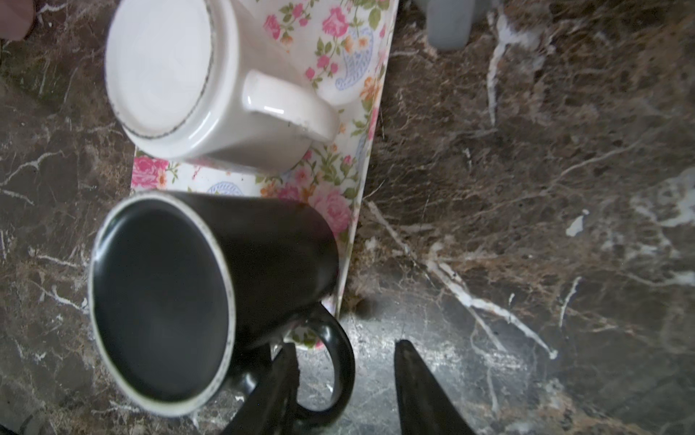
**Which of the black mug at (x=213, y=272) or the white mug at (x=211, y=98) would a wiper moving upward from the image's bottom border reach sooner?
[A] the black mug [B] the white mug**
A

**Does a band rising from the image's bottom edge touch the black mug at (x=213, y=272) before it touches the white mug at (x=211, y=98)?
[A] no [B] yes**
B

